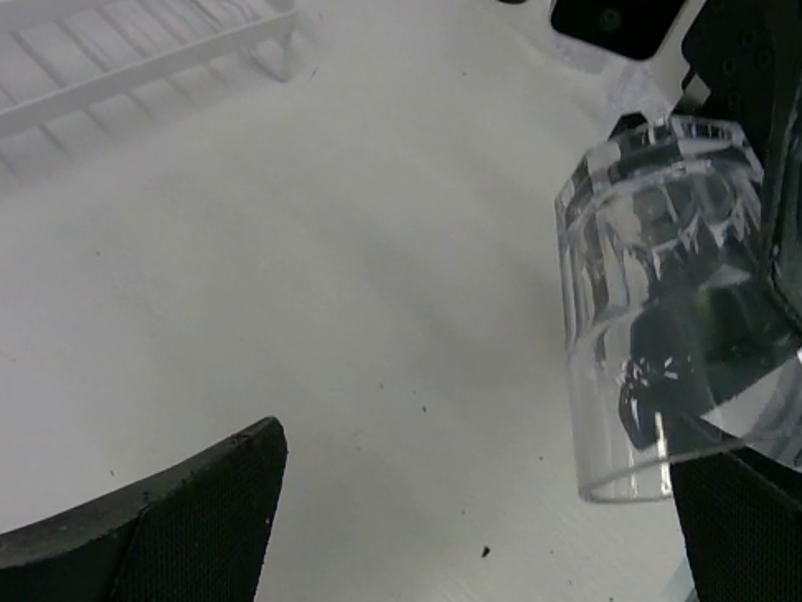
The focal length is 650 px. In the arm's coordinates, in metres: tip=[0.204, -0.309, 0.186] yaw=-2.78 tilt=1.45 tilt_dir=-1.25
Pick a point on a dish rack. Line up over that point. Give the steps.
Dish rack: pixel (210, 0)
Going straight down, the gripper lands at: (364, 588)
Error right in the picture ≈ -0.142 m
Error up in the picture ≈ 0.376 m
Picture right, in the arm's axes = (cos(yaw), sin(yaw)) = (cos(-2.78), sin(-2.78)) = (-0.935, -0.354)
Picture up, in the arm's axes = (-sin(yaw), cos(yaw)) = (0.354, -0.935)
Move = error right × picture right + error up × picture up = -0.142 × (-0.935, -0.354) + 0.376 × (0.354, -0.935) = (0.266, -0.301) m
Goal = tip + move = (0.204, -0.309) + (0.266, -0.301) = (0.470, -0.610) m
Length of the move = √(0.266² + (-0.301)²) = 0.402 m
Already lined up (within 0.02 m)? 0.402 ≥ 0.02, so no
